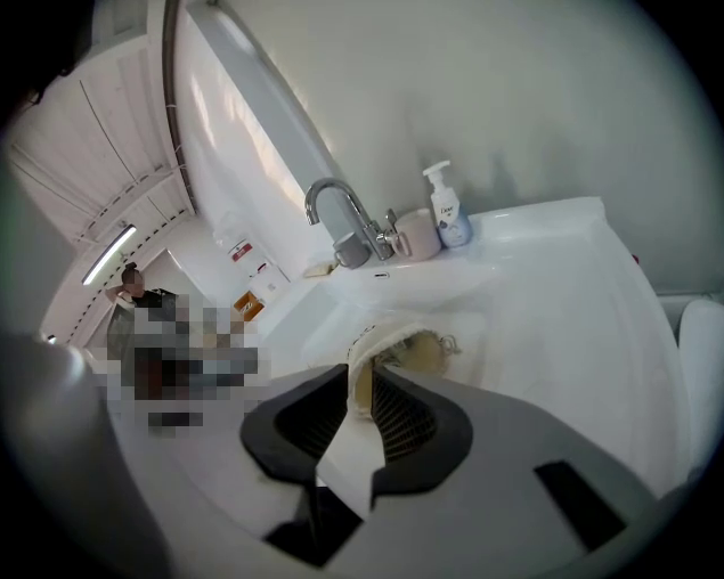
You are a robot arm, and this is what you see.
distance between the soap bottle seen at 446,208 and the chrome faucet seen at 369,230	20 cm
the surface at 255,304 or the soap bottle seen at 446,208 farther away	the surface at 255,304
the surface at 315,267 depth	76 cm
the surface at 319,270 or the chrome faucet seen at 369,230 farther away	the surface at 319,270
